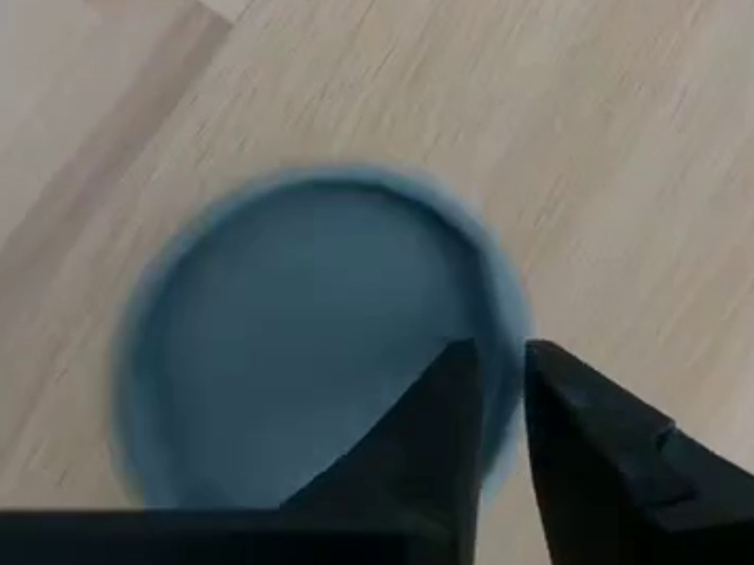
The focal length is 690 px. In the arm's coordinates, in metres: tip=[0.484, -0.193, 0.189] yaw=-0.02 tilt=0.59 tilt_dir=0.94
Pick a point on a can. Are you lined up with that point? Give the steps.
Can: at (310, 320)
Spot straight below the gripper: (428, 354)
Gap right in the image ≈ -0.027 m
Gap up in the image ≈ 0.007 m
Image right, in the arm's axes = (cos(yaw), sin(yaw)) = (cos(-0.02), sin(-0.02)) = (1.000, -0.020)
Image up, in the arm's axes = (-sin(yaw), cos(yaw)) = (0.020, 1.000)
Move = gap right × image right + gap up × image up = -0.027 × (1.000, -0.020) + 0.007 × (0.020, 1.000) = (-0.027, 0.008) m
Target = tip + move = (0.484, -0.193) + (-0.027, 0.008) = (0.457, -0.185) m
Distance to move = √((-0.027)² + 0.008²) = 0.028 m
Lined up (within 0.02 m)? 0.028 ≥ 0.02, so no
